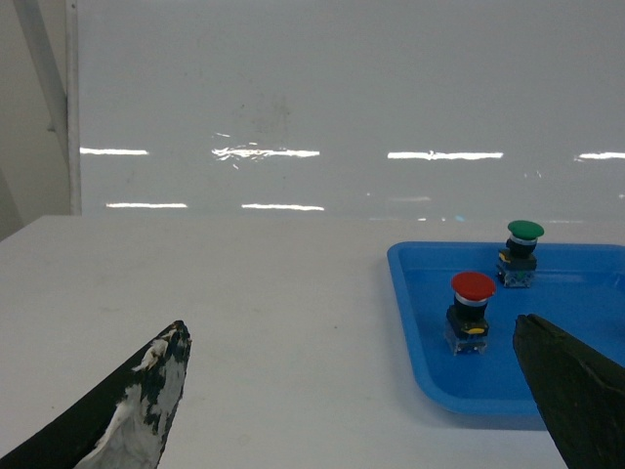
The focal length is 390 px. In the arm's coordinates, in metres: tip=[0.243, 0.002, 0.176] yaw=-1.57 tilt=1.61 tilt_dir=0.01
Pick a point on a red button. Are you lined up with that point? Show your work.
Red button: pixel (470, 310)
Going straight down, the gripper lands: below the image
Offset right in the image ≈ 0.125 m
Offset up in the image ≈ 0.202 m
Image right, in the arm's axes = (cos(yaw), sin(yaw)) = (cos(-1.57), sin(-1.57)) = (0.001, -1.000)
Image up, in the arm's axes = (-sin(yaw), cos(yaw)) = (1.000, 0.001)
Move = offset right × image right + offset up × image up = 0.125 × (0.001, -1.000) + 0.202 × (1.000, 0.001) = (0.202, -0.125) m
New position = tip + move = (0.243, 0.002) + (0.202, -0.125) = (0.445, -0.123) m
Length of the move = √(0.202² + (-0.125)²) = 0.238 m
Lined up (within 0.02 m)? 0.238 ≥ 0.02, so no
